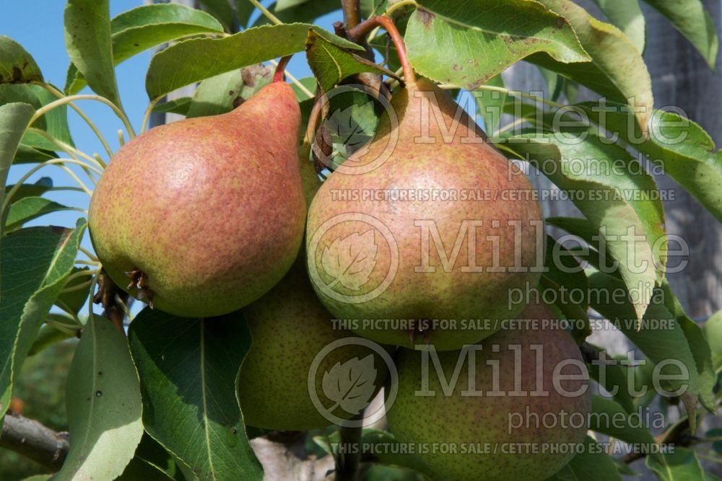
I wonder if the red blushed pear @ [424, 226] is further away from the camera than the twig @ [111, 300].
=> no
Depth of the ripe pear @ [297, 350] from the viewer in centimeters? Round it.
=> 37
I'm wondering how far the red blushed pear @ [424, 226] is from the point at [388, 287]. Use centimeters. Round it.
=> 2
What's the range from the camera to the elongated leaf @ [227, 53] in centimeters? Round it.
=> 37
Range to the pear stem @ [392, 34] in centimeters? Round it.
=> 38
